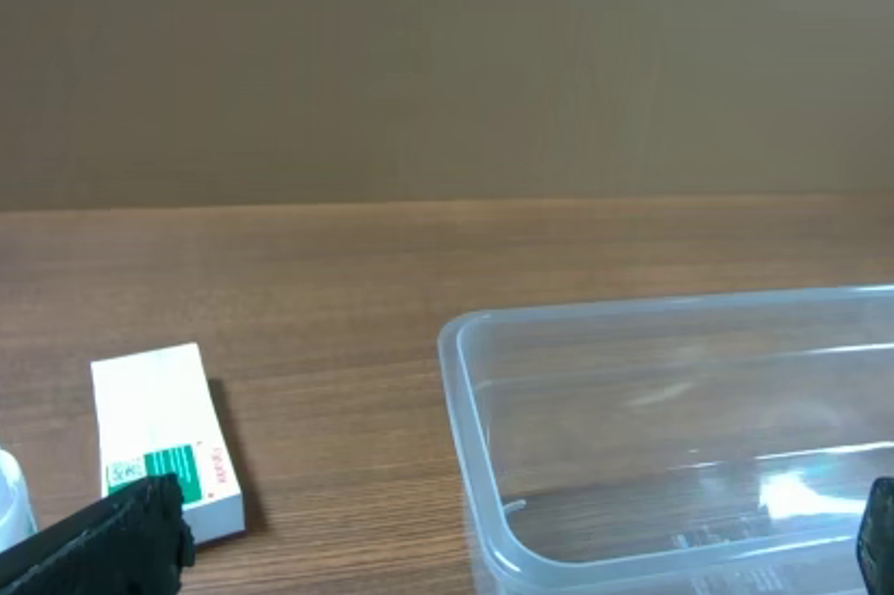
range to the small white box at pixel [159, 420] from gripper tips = 0.282 m
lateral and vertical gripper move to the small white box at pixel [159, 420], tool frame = 0.169 m to the left; 0.132 m down
